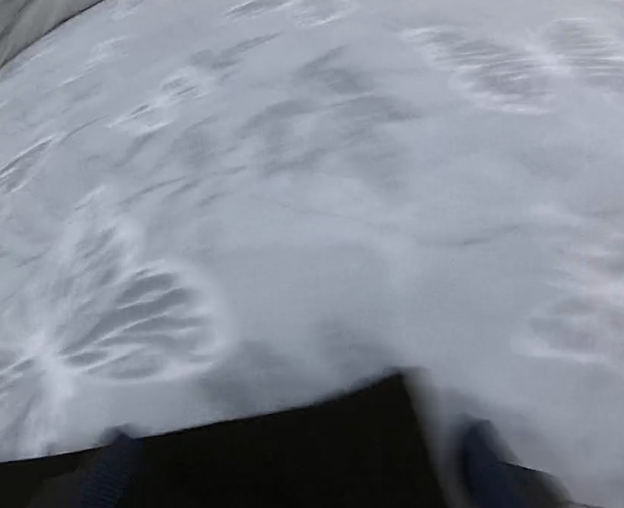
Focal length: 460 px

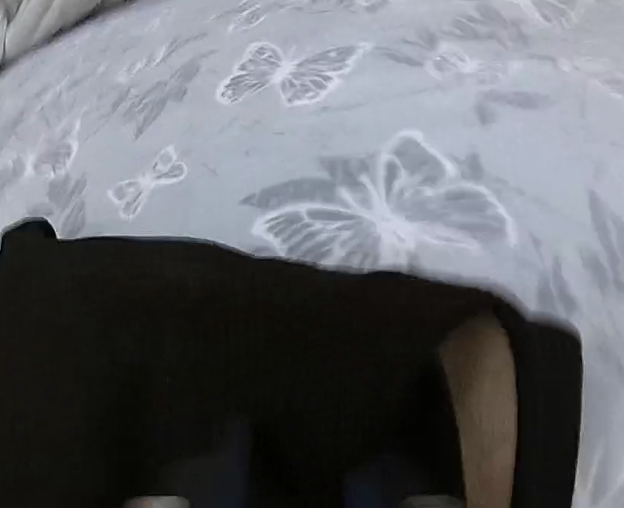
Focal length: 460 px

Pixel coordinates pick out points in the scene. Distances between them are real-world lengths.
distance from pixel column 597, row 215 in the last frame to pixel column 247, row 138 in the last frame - 24.5 centimeters.
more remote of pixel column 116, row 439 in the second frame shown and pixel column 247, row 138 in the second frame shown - Pixel column 247, row 138 in the second frame shown.
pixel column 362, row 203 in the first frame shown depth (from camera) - 18.6 centimeters.
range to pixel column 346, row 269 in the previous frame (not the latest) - 16.8 centimeters.
